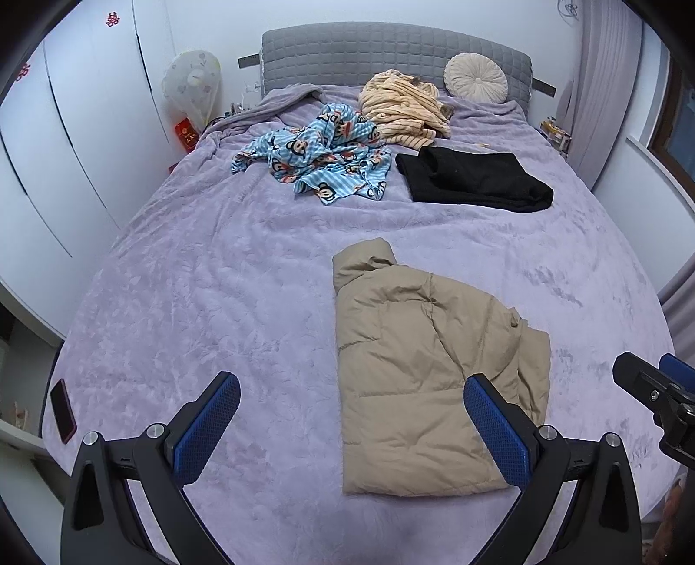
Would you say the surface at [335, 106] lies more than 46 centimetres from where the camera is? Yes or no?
yes

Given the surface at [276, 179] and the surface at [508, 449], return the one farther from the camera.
The surface at [276, 179] lies farther out.

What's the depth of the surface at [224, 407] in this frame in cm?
9.3 centimetres, roughly.

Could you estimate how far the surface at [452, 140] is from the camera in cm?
Roughly 87.5 centimetres from the viewpoint.

